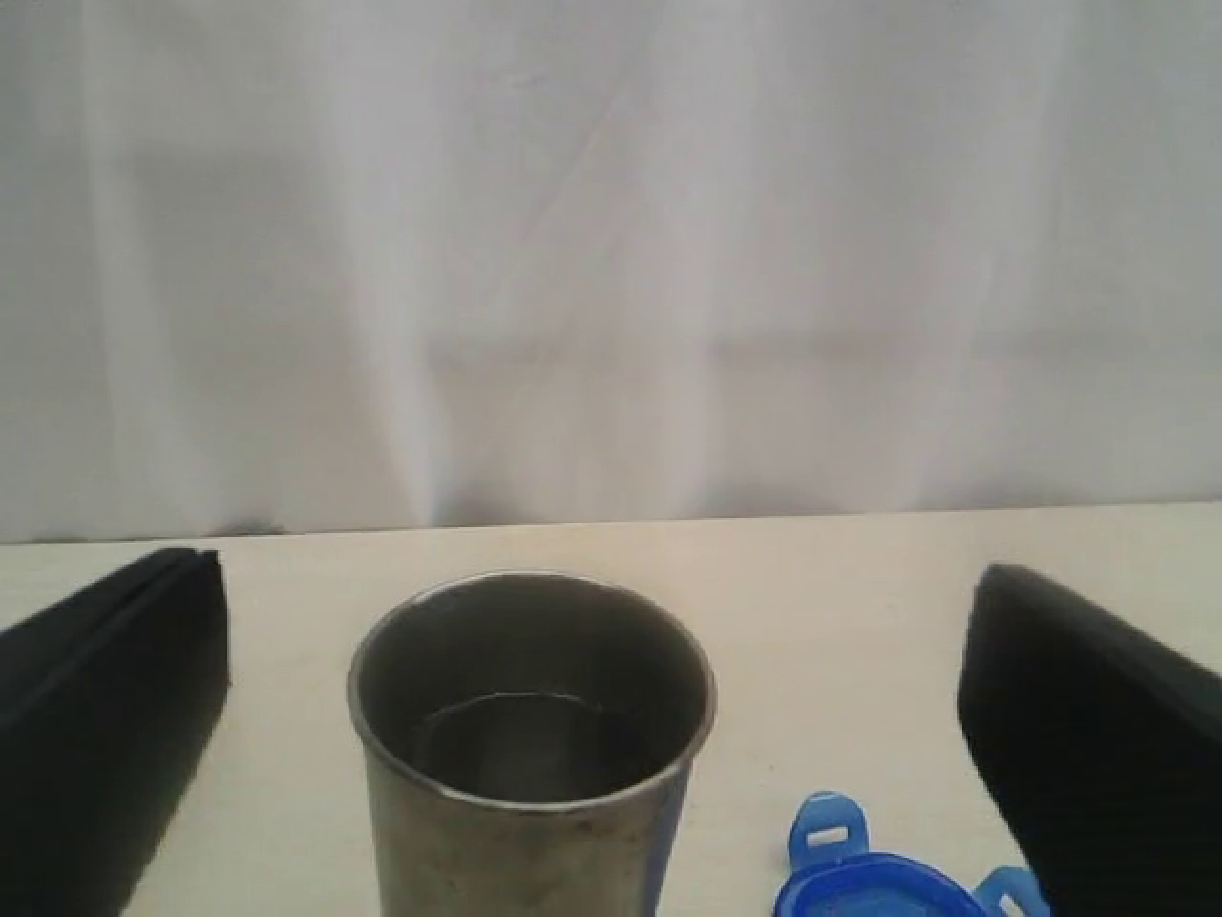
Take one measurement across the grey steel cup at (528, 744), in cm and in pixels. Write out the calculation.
Actual size ≈ 7.4 cm
Edges: (363, 744), (701, 744)
Apparent size = 701 − 363 = 338 px
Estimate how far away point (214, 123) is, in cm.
46.6
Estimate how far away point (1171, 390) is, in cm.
66.0
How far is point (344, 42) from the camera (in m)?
0.465
